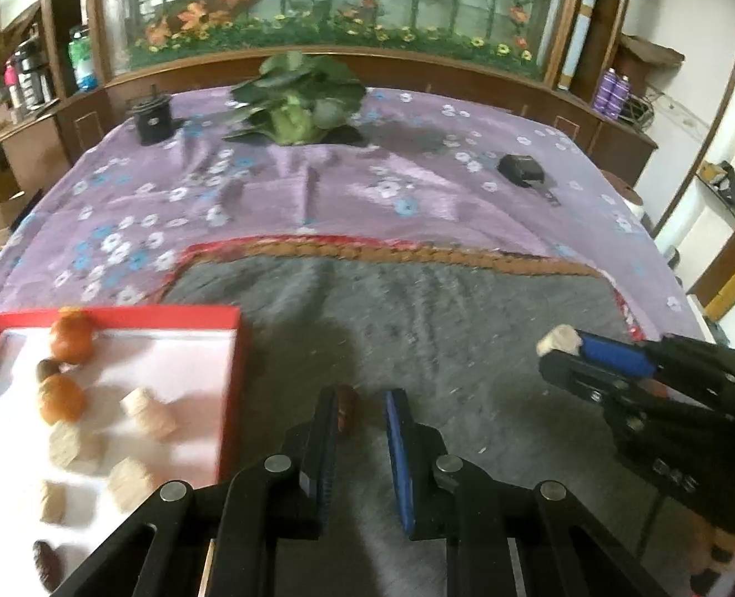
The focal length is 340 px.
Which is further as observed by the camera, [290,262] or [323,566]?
[290,262]

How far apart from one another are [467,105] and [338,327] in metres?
0.562

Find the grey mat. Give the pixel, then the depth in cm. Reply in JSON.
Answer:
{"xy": [447, 334], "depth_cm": 22.1}

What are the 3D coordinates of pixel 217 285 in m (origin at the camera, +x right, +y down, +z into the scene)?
(-0.103, -0.010, 0.221)

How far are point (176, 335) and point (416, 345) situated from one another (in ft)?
0.498

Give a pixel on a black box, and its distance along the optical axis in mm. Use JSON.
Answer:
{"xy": [151, 116], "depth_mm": 361}

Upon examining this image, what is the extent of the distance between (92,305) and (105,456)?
0.443 ft

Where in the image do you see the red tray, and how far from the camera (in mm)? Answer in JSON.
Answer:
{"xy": [114, 315], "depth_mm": 174}

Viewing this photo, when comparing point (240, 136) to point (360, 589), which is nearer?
point (360, 589)

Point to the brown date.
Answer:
(346,409)

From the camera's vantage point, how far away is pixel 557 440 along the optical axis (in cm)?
17.8

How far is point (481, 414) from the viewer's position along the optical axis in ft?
0.614

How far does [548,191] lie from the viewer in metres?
0.383

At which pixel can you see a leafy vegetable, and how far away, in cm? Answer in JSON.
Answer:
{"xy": [297, 102], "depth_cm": 33.1}

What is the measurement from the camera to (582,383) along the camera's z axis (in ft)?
0.447

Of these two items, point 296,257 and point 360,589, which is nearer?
point 360,589

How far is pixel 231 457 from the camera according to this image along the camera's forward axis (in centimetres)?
13.8

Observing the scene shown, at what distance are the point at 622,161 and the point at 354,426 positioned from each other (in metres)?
1.690

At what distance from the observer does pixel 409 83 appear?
1104 mm

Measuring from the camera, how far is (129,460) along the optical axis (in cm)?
12.0

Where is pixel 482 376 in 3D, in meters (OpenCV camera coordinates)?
(0.073, 0.048, 0.204)

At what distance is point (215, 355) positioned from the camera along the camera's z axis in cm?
18.6
